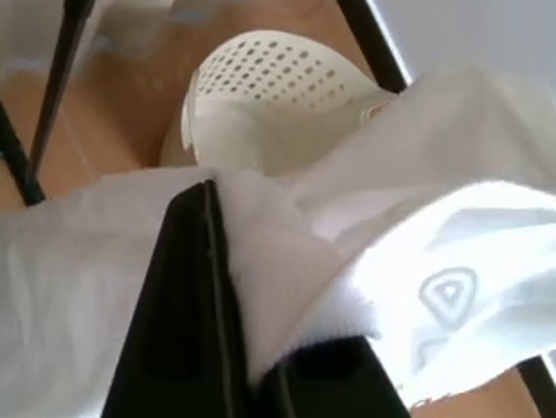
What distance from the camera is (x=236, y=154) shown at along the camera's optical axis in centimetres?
136.7

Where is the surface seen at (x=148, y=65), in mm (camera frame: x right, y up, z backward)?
(-307, 336, -1368)

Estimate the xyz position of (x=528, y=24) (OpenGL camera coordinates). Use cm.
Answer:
(50.0, 37.5, -130.9)

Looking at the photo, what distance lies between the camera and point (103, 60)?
4.339 ft

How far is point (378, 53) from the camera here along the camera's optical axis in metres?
1.615

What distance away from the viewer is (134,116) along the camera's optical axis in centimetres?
132.3

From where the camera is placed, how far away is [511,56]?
1368 millimetres

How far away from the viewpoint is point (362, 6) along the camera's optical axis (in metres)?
1.601

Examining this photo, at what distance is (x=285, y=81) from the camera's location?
1311mm

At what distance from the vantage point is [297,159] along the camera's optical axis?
1386mm

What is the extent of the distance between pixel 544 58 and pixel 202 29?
0.750 m

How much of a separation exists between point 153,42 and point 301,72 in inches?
14.23

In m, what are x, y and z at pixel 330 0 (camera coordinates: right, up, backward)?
(0.131, 0.557, -1.643)

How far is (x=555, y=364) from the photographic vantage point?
162.1 cm
